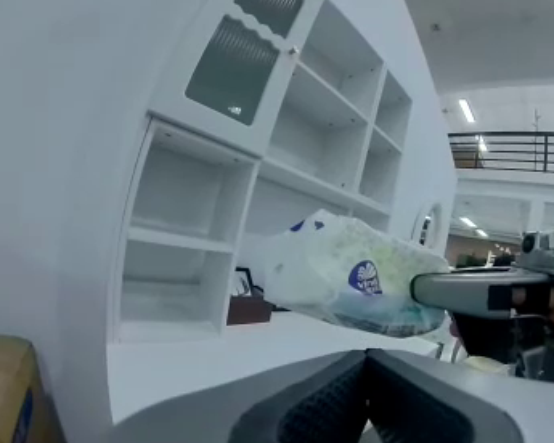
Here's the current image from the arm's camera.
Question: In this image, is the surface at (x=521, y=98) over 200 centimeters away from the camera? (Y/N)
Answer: Y

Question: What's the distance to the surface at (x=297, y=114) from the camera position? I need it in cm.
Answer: ~97.0 centimeters

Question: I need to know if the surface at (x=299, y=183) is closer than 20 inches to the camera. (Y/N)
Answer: N

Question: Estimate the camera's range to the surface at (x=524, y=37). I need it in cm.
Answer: ~231.0 centimeters

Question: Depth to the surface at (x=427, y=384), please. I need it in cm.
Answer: ~6.1 centimeters

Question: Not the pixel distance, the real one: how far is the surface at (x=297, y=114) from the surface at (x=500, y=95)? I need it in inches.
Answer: ~214.8 inches

